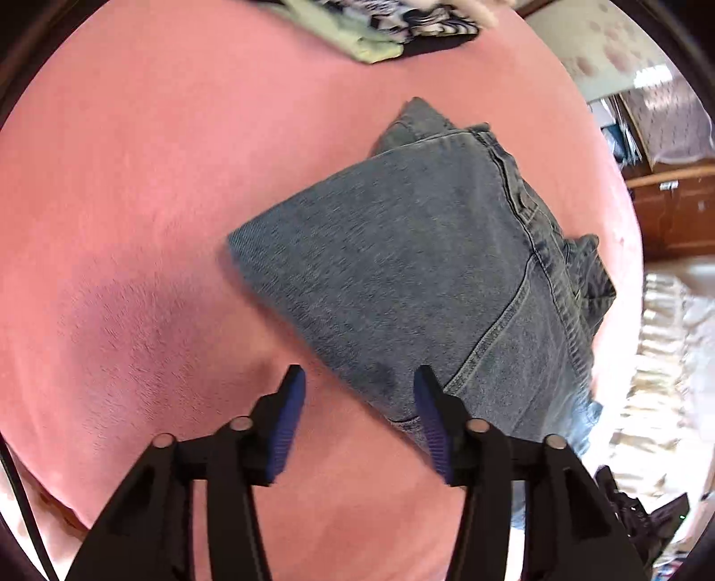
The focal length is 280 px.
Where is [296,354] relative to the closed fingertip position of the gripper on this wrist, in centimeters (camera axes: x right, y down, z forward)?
(-3.3, -0.7, 1.6)

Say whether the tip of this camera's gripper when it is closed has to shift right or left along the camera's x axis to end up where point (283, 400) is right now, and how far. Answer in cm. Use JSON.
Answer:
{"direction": "left", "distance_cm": 2.7}

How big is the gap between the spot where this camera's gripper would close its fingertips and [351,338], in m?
0.03

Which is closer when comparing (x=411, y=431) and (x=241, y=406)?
(x=241, y=406)

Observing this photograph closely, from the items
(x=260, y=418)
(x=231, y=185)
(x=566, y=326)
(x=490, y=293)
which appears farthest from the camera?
(x=566, y=326)

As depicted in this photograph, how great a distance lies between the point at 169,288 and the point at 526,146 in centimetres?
40.8

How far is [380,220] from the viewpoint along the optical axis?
6.32 inches

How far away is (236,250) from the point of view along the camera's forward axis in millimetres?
133

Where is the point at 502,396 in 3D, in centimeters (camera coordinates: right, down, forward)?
(12.8, 8.2, 20.8)

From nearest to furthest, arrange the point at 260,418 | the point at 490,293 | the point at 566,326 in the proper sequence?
the point at 260,418, the point at 490,293, the point at 566,326

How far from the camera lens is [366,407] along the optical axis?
163 mm

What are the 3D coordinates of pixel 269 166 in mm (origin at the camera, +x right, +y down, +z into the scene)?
(-54, -84, 148)

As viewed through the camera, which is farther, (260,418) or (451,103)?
(451,103)

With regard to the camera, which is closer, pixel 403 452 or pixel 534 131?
pixel 403 452

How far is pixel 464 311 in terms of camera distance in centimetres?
18.4

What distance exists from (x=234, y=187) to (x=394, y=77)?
18.5 cm

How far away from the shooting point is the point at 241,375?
0.13 m

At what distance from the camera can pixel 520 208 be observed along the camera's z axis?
22.6 centimetres

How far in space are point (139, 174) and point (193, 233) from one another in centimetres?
5.7

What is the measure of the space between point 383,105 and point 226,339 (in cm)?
21.1

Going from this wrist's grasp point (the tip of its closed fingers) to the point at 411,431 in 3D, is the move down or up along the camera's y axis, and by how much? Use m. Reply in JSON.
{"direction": "down", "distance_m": 0.051}

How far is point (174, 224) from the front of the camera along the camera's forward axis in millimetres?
123

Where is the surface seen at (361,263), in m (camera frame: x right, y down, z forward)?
(0.002, -0.022, 0.154)

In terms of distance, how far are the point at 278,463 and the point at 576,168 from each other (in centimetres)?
62.3

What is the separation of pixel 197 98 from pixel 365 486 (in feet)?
0.95

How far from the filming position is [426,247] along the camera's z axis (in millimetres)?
173

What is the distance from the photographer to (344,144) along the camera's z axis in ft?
0.56
